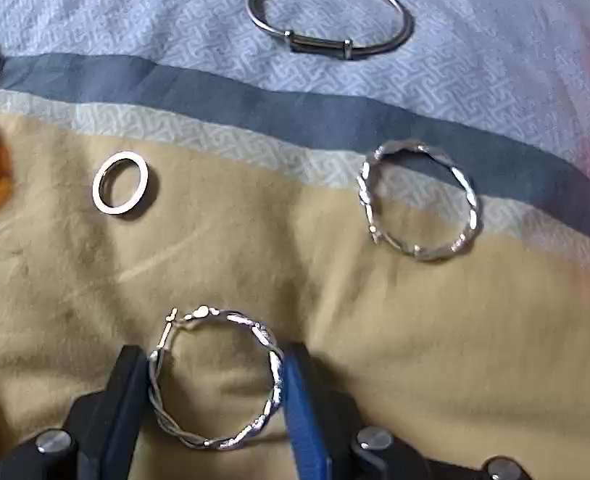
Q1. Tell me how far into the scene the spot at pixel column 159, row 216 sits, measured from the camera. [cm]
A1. The spot at pixel column 159, row 216 sits about 12.6 centimeters away.

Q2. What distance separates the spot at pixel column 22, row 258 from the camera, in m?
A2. I'd say 0.114 meters.

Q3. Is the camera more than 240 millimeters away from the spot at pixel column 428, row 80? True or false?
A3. false

